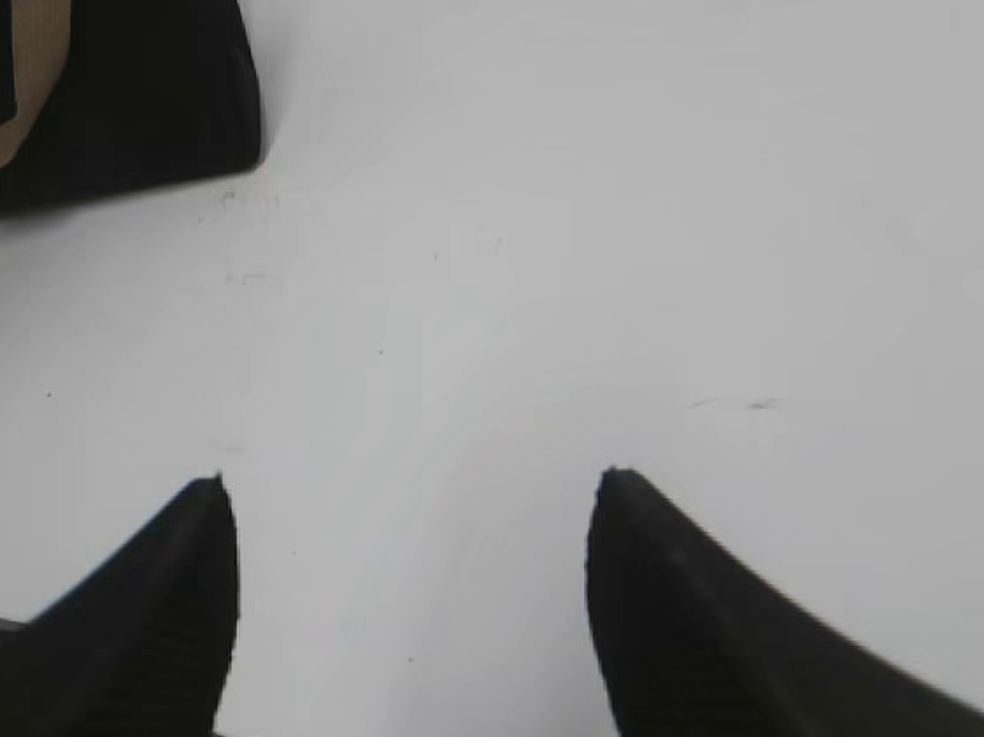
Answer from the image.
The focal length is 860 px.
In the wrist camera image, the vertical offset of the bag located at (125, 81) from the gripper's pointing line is 1.0 inches up.
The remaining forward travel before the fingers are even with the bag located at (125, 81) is 13.6 inches.
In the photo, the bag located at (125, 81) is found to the left of the gripper.
